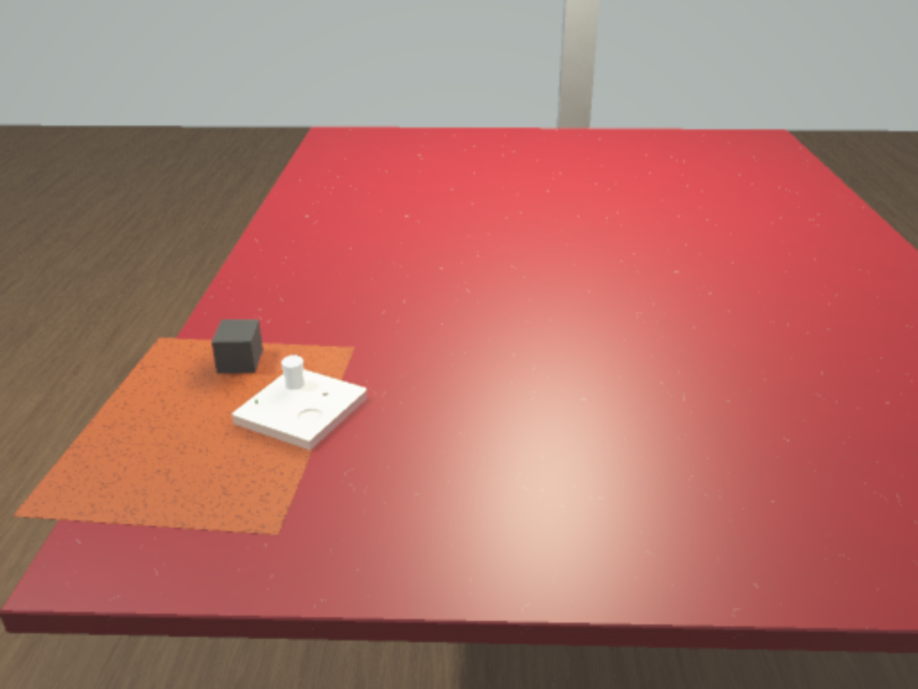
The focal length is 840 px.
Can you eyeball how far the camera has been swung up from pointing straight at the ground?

60°

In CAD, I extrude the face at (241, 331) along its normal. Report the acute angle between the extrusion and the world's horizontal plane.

90°

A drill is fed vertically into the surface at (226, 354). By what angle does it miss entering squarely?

90°

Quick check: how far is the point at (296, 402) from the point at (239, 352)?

13cm

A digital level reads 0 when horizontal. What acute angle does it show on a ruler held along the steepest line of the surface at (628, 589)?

0°

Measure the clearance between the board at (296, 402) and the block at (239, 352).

5cm

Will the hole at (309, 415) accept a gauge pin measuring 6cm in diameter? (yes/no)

no

